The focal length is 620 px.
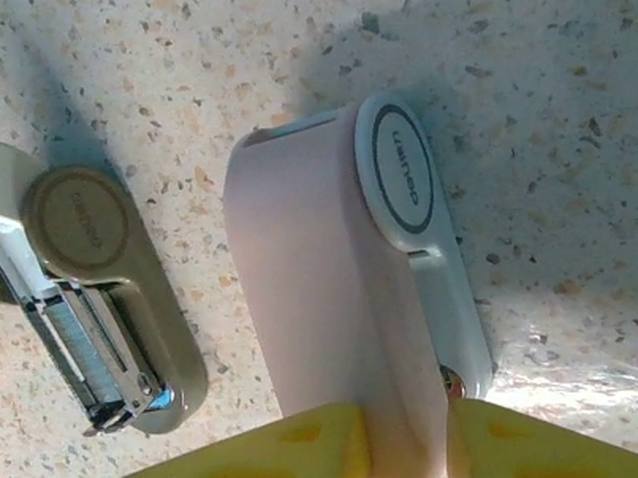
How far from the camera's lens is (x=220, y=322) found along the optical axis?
147 millimetres

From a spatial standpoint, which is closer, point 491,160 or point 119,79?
point 491,160

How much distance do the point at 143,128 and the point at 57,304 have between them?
0.042 m

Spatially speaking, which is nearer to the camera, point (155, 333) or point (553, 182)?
point (553, 182)

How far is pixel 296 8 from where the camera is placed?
113mm

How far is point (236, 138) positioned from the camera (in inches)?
5.05

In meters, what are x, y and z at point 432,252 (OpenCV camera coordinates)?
(0.019, 0.002, 0.101)

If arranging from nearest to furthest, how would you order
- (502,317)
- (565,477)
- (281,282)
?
(565,477) → (281,282) → (502,317)

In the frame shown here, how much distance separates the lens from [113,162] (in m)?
0.147

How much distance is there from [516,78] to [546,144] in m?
0.012

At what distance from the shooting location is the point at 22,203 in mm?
128

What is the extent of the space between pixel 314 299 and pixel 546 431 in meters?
0.035

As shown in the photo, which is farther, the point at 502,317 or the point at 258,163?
the point at 502,317

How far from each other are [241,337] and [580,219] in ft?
0.263

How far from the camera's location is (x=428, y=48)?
0.340 feet

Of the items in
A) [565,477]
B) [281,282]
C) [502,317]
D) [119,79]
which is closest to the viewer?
[565,477]

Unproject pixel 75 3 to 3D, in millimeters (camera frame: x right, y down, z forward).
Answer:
(-52, -51, 137)

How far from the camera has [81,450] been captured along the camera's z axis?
0.617 feet

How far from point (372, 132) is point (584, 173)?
0.037 metres

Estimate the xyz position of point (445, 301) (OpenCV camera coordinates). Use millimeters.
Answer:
(22, 11, 106)

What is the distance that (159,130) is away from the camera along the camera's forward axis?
137 millimetres

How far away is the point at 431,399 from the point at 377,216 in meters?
0.028

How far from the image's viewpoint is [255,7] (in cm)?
11.7
